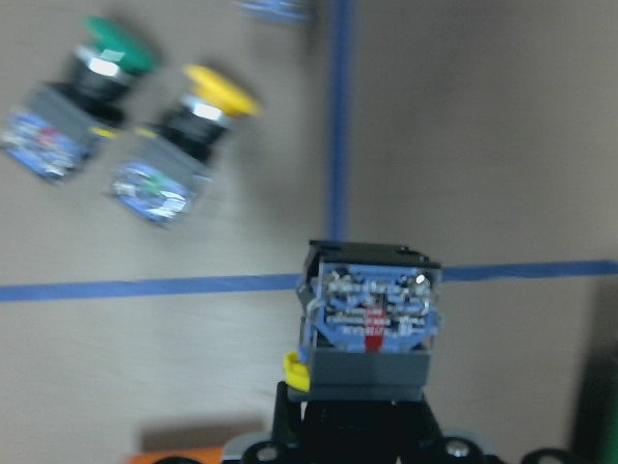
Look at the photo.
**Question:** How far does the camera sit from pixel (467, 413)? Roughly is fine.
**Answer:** 334 mm

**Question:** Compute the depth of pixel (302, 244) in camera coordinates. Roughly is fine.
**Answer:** 291 mm

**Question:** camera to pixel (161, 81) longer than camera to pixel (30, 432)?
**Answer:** no

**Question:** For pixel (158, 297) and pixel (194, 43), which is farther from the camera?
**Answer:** pixel (158, 297)

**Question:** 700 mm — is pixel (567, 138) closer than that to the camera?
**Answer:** yes

